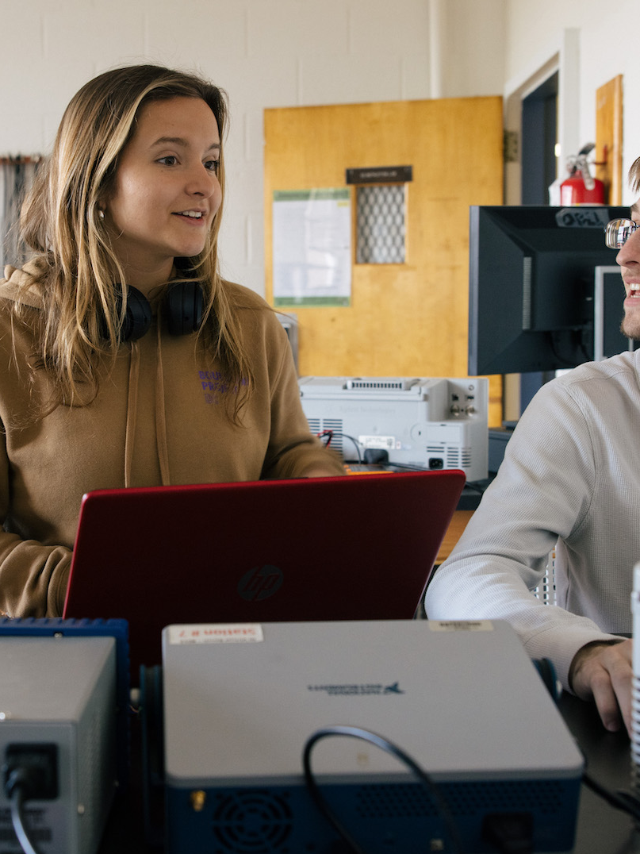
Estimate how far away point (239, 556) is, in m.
0.92
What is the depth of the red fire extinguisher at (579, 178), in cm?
285.9
